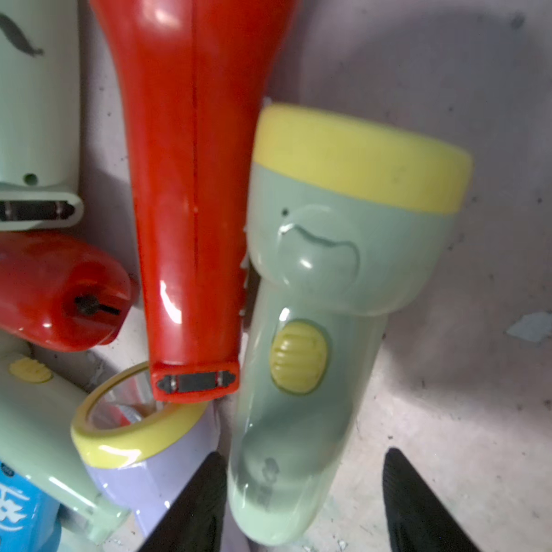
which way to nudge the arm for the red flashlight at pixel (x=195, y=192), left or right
left
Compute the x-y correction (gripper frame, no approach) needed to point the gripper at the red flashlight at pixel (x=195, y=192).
0.9 inches to the left and 2.9 inches up
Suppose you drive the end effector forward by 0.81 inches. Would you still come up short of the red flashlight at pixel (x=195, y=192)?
no
